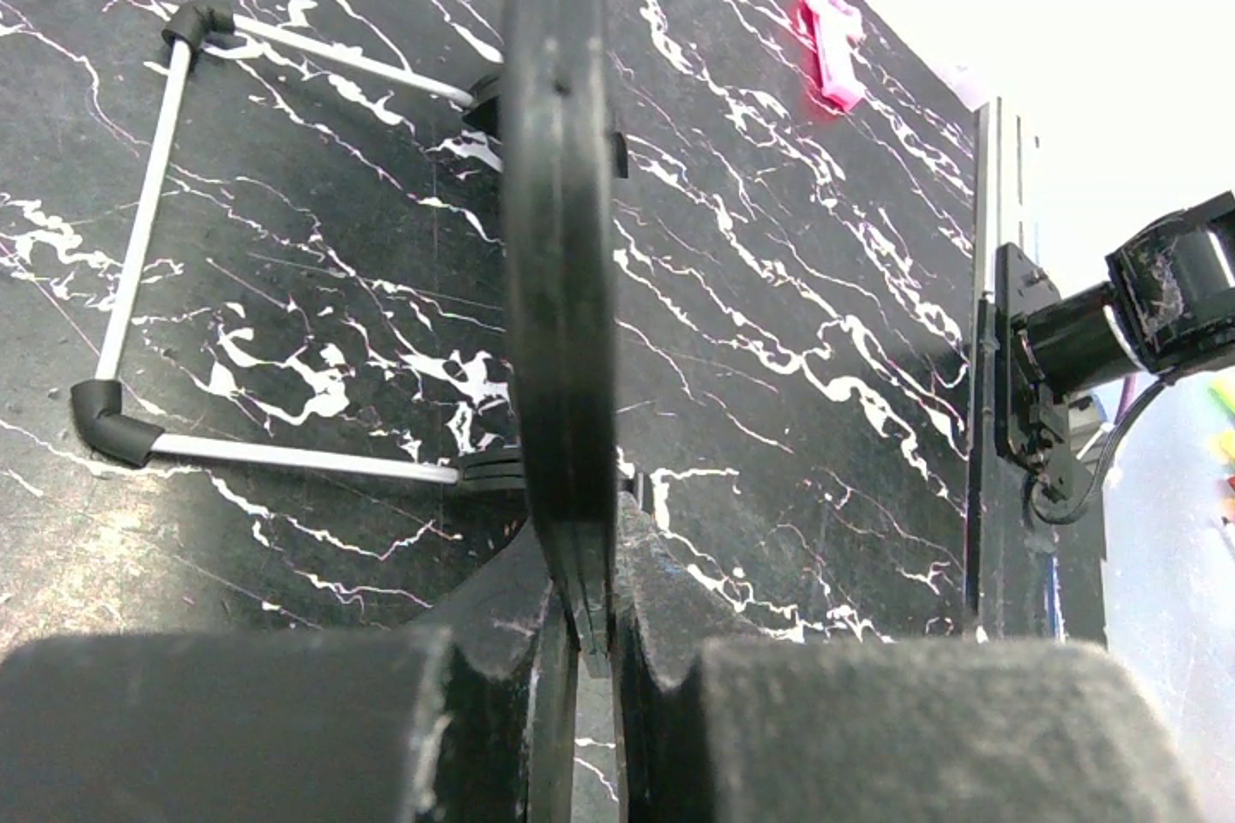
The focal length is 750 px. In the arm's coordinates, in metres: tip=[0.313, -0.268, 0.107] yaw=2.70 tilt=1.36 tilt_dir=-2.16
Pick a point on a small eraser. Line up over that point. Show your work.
Small eraser: pixel (837, 78)
Spot straight below the gripper: (414, 594)
Error right in the picture ≈ 0.238 m
Error up in the picture ≈ 0.362 m
Picture right, in the arm's axes = (cos(yaw), sin(yaw)) = (cos(2.70), sin(2.70)) = (-0.904, 0.427)
Picture up, in the arm's axes = (-sin(yaw), cos(yaw)) = (-0.427, -0.904)
Move = error right × picture right + error up × picture up = 0.238 × (-0.904, 0.427) + 0.362 × (-0.427, -0.904) = (-0.370, -0.226) m
Goal = tip + move = (0.313, -0.268) + (-0.370, -0.226) = (-0.057, -0.494) m
Distance to move = √((-0.370)² + (-0.226)²) = 0.434 m
Already lined up (within 0.02 m)? 0.434 ≥ 0.02, so no
